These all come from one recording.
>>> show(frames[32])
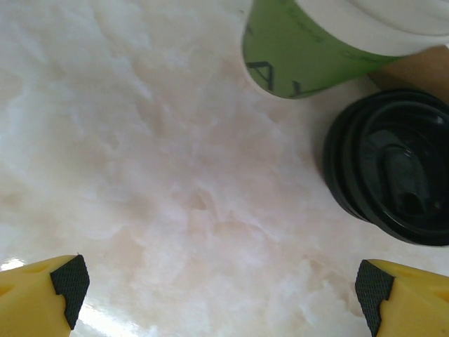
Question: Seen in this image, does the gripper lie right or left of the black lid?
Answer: Left.

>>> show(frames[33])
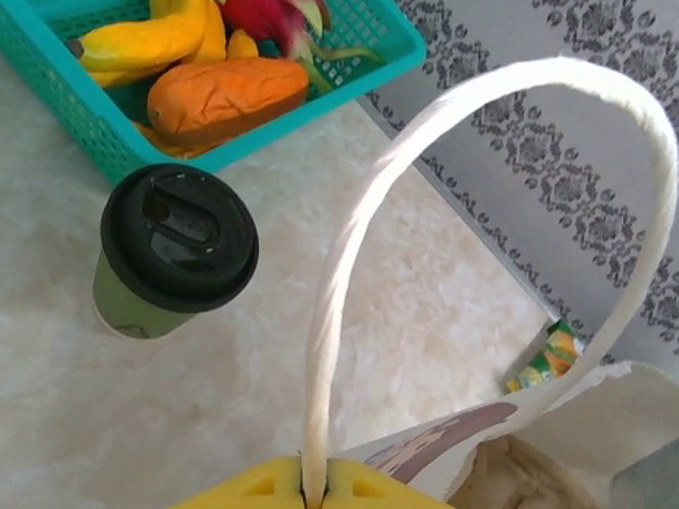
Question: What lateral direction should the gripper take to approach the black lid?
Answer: Left.

